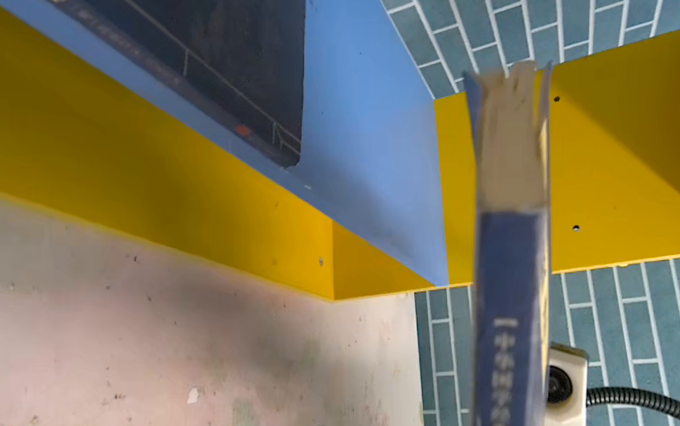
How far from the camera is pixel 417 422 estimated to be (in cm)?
73.2

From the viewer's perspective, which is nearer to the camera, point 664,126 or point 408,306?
point 664,126

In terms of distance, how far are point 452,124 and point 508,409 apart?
0.464 metres

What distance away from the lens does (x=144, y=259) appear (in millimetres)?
325

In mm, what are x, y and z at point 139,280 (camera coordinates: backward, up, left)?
(-317, -43, 130)

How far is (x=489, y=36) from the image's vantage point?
2.188 feet

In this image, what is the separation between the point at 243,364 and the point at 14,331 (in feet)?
0.589

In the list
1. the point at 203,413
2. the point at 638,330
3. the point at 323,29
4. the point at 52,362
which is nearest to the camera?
the point at 52,362

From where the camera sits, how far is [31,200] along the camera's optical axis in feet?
0.853

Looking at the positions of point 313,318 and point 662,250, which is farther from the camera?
point 313,318

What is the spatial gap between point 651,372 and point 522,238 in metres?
0.792

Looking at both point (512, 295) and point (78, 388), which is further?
point (78, 388)

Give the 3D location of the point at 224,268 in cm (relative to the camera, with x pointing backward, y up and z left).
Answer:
(-39.4, -4.6, 9.3)

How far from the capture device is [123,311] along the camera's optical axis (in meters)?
0.303

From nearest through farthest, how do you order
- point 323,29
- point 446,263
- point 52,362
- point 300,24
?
point 300,24
point 52,362
point 323,29
point 446,263

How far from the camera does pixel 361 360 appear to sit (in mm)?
593

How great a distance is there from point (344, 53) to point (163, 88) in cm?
17.2

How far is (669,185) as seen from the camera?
401 millimetres

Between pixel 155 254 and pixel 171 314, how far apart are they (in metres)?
0.040

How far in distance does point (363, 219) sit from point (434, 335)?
0.619m

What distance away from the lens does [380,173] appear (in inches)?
13.45

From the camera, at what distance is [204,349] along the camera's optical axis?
35.7 centimetres

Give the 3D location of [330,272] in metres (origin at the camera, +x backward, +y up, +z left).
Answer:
(-0.530, -0.066, 0.010)
